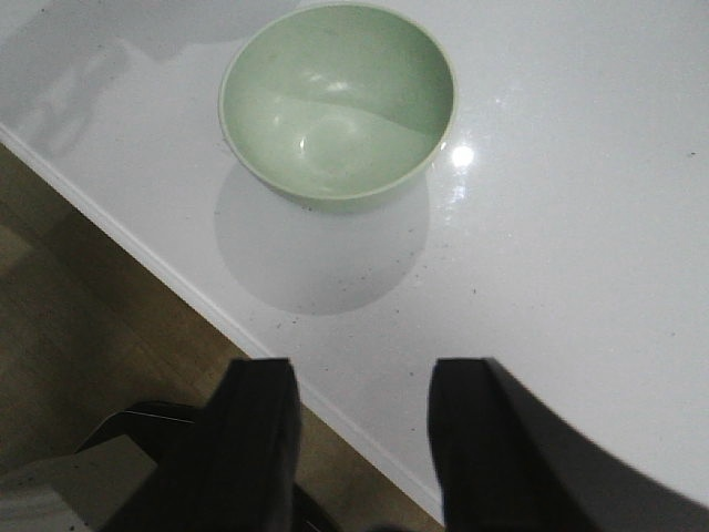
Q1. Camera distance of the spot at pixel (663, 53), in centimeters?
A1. 38.6 centimeters.

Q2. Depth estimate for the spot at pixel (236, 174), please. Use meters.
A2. 0.361 meters.

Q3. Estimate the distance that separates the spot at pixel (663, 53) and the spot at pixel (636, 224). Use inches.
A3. 5.5 inches.

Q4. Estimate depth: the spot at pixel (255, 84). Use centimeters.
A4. 33.4 centimeters.

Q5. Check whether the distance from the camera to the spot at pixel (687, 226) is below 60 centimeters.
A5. Yes.

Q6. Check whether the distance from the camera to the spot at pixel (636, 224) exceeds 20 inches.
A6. No.

